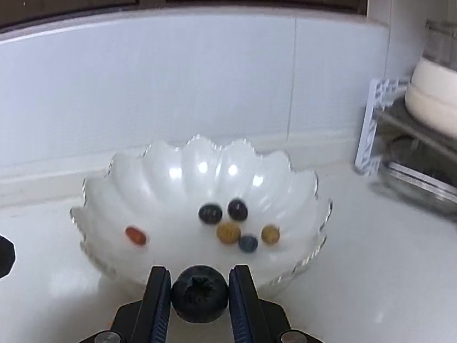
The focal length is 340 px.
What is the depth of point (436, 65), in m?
0.35
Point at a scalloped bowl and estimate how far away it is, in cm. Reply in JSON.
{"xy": [156, 193], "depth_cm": 46.3}
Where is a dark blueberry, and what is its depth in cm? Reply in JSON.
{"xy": [199, 294], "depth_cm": 11.5}
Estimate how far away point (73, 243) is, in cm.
40.6
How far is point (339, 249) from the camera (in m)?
0.39
